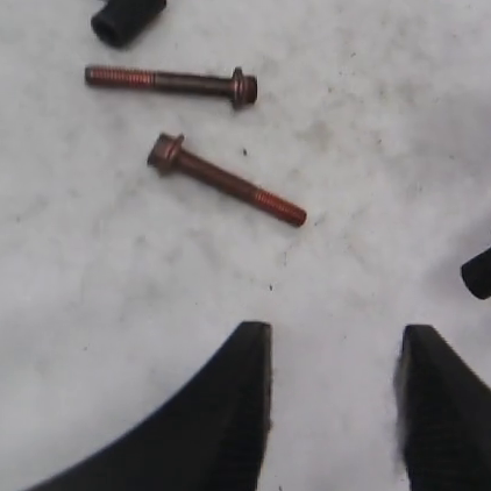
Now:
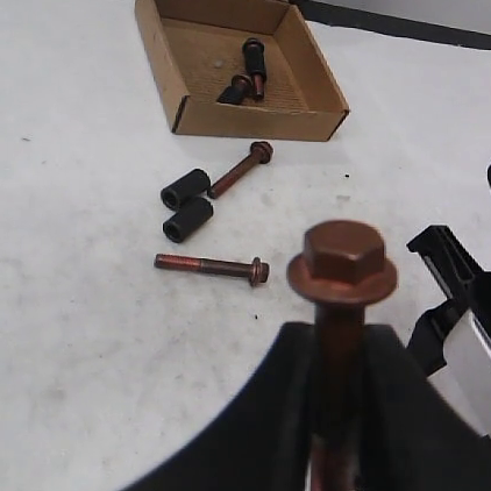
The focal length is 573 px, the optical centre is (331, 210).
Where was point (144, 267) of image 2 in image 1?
[71, 85]
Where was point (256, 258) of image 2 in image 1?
[237, 70]
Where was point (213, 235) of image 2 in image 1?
[171, 36]
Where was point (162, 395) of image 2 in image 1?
[116, 267]
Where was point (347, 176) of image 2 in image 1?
out of view
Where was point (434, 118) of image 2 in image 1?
out of view
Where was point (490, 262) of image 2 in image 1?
out of view
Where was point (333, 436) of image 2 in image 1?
moved
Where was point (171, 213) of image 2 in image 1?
[101, 3]
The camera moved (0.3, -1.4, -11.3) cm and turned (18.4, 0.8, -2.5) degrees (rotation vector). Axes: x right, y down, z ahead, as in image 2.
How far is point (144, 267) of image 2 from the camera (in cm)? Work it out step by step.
In image 1: (71, 85)
Lens distortion: small
With the camera's turn undone = (71, 85) rotated by (-18.4, -0.8, 2.5) degrees = (68, 260)
Disparity in x = 68 - 144 = -76 px
Pixels from centre = 68 - 331 = -263 px
Depth = (focal length × move right - pixels from centre × move ahead) / disparity = (573 × 0.3 - (-263) × (-11.3)) / (-76) = (171.9 - 2971.9) / (-76) = -2800 / (-76) = 36.8 cm
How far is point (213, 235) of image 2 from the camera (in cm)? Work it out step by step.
In image 1: (171, 36)
Lens distortion: small
With the camera's turn undone = (171, 36) rotated by (-18.4, -0.8, 2.5) degrees = (173, 218)
Disparity in x = 173 - 213 = -40 px
Pixels from centre = 173 - 331 = -158 px
Depth = (focal length × move right - pixels from centre × move ahead) / disparity = (573 × 0.3 - (-158) × (-11.3)) / (-40) = (171.9 - 1785.4) / (-40) = -1613.5 / (-40) = 40.3 cm
